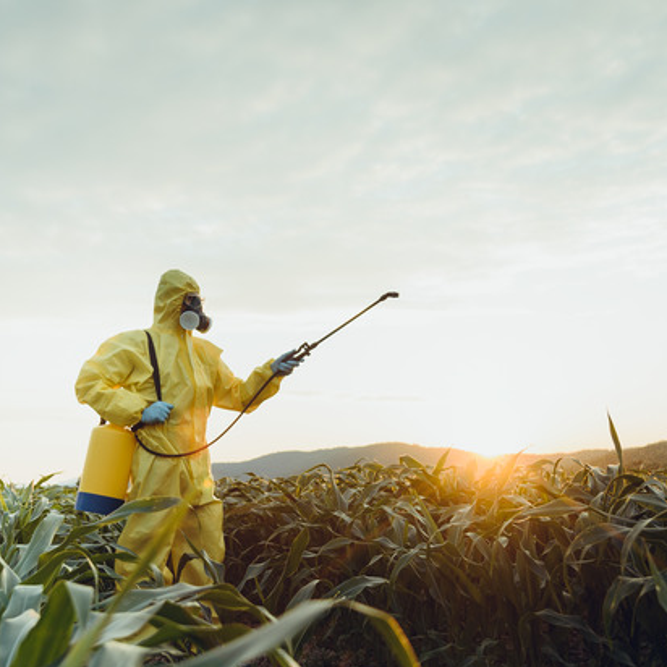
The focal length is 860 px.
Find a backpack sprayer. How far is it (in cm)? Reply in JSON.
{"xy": [125, 441], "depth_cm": 363.6}
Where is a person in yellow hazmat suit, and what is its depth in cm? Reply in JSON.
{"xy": [174, 420], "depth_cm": 377.5}
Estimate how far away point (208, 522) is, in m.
3.507
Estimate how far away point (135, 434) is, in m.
3.703
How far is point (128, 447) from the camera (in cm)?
364.3
